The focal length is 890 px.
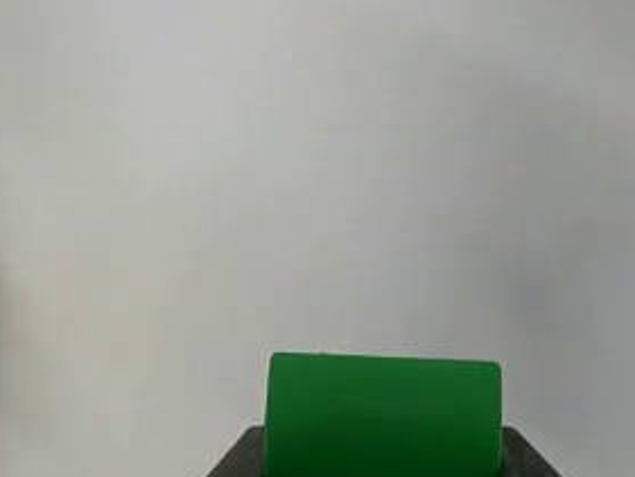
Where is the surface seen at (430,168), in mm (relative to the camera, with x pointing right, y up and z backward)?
(37, 23, -293)

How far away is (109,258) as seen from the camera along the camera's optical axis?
0.367 metres

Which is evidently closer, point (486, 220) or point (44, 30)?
point (486, 220)

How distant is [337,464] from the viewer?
0.384 ft

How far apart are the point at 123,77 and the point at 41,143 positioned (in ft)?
0.168

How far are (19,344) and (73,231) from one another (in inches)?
2.44

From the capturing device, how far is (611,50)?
0.261m

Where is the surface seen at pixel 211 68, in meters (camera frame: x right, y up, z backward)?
(-0.038, 0.061, -0.333)

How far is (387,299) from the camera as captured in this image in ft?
1.000

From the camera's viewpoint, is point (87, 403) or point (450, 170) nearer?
point (450, 170)

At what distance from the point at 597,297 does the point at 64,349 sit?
0.746ft

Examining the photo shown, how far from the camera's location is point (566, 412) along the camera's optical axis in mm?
276

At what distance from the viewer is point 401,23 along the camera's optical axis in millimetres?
293

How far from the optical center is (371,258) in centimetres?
30.6

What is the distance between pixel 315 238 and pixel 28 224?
0.458ft

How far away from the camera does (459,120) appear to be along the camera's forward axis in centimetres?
28.6

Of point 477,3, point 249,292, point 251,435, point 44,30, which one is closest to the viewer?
point 251,435

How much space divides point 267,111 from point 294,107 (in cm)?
1.1

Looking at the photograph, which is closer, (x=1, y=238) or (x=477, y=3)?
(x=477, y=3)

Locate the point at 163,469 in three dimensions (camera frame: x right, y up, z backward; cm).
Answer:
(-6.2, -9.4, -36.3)

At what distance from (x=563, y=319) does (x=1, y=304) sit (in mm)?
250

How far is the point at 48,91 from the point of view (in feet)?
1.226

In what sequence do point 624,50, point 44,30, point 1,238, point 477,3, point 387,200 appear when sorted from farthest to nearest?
point 1,238 → point 44,30 → point 387,200 → point 477,3 → point 624,50
